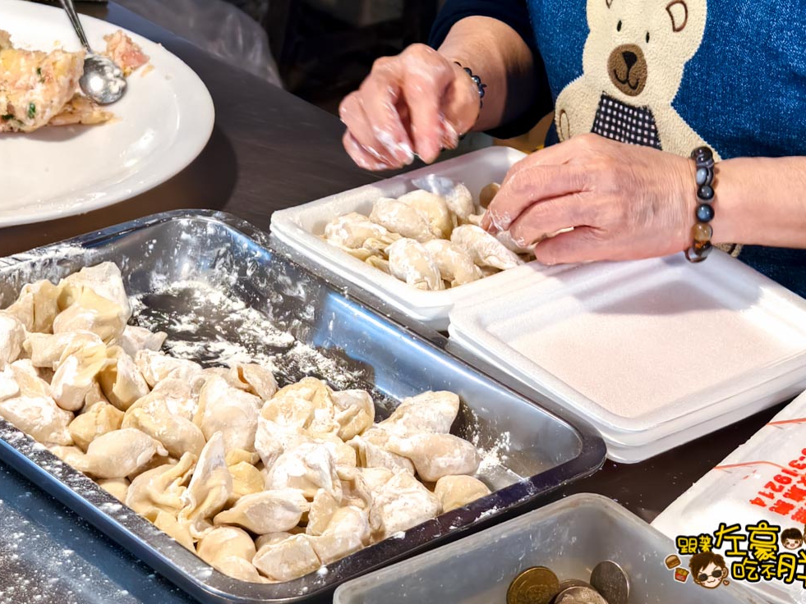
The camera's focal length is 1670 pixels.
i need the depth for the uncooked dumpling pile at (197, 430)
80.8 centimeters
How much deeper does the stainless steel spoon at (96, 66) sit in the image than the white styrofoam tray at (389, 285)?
24.6 centimeters
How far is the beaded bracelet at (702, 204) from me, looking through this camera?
93.5 centimeters
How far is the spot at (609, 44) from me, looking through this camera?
108.8 centimeters
